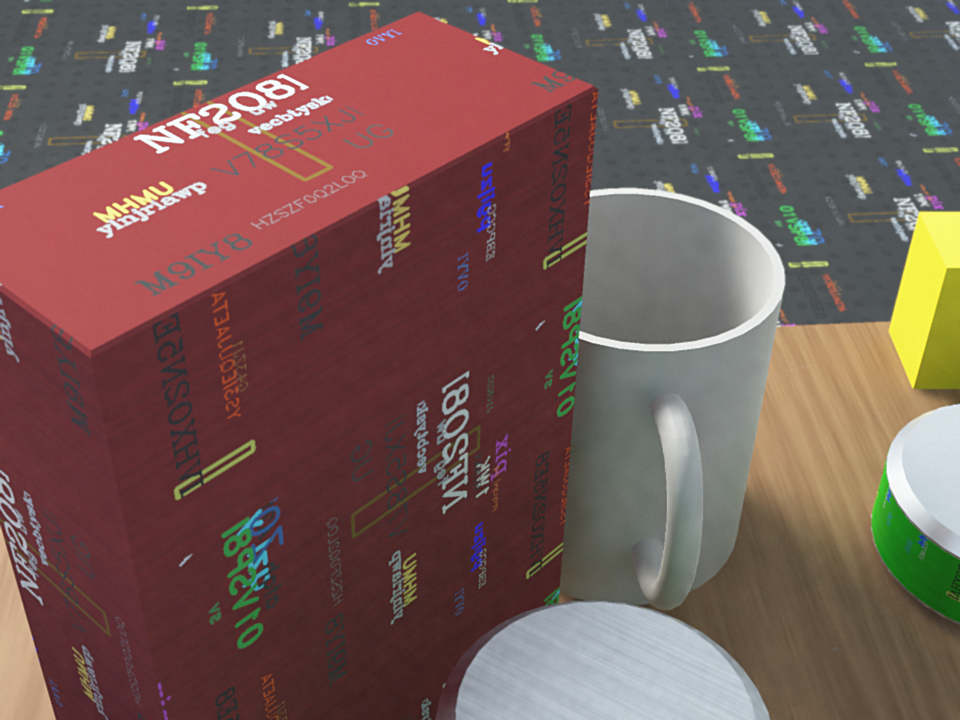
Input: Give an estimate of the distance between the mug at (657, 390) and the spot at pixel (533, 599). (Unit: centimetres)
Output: 7.6
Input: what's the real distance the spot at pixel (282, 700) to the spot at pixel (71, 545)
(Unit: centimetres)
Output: 7.2
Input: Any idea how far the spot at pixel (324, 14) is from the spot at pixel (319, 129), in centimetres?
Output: 281.8
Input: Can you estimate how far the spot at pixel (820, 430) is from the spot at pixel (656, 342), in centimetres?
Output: 8.2
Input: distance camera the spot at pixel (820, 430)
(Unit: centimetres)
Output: 51.5
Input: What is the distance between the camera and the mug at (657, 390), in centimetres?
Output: 39.0
